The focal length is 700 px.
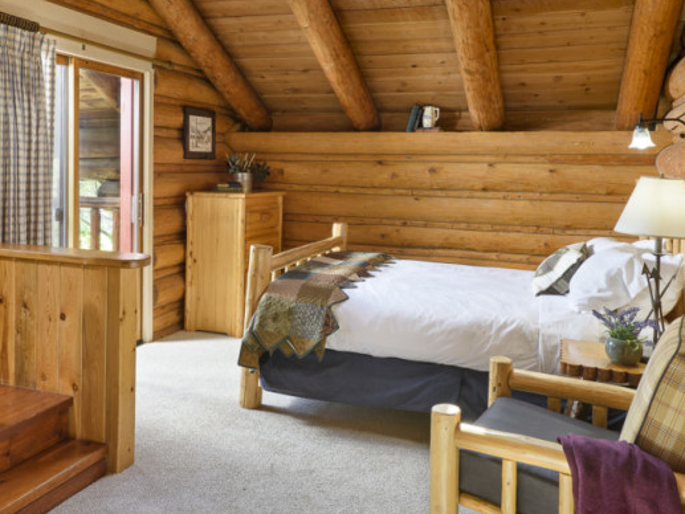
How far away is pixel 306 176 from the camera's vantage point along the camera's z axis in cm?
619

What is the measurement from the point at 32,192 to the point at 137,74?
4.87 feet

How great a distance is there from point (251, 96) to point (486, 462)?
4.51 meters

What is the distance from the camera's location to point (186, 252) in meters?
5.59

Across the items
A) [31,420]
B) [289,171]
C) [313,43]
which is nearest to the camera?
[31,420]

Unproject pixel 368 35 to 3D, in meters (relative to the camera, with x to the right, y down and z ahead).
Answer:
(0.19, -1.63, 5.15)

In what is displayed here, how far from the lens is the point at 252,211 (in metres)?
5.51

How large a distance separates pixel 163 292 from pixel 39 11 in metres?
2.28

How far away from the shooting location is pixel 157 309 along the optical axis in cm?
529

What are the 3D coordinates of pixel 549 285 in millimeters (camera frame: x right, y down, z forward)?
(1096, 150, 3848)

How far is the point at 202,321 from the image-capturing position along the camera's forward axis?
5.56 m

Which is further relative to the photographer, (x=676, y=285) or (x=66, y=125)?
(x=66, y=125)

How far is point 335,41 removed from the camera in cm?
494

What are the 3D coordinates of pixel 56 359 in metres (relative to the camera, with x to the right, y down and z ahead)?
(-1.26, 0.45, 3.00)

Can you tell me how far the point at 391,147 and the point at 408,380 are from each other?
9.29 ft

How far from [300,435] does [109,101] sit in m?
2.68

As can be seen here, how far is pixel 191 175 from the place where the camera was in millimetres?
5693

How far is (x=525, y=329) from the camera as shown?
3312 mm

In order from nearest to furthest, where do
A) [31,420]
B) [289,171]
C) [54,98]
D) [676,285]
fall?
[31,420], [676,285], [54,98], [289,171]

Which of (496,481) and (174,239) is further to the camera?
(174,239)

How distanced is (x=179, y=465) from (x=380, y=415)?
1.23m

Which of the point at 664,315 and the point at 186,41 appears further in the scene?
the point at 186,41

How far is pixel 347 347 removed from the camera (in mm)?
3532
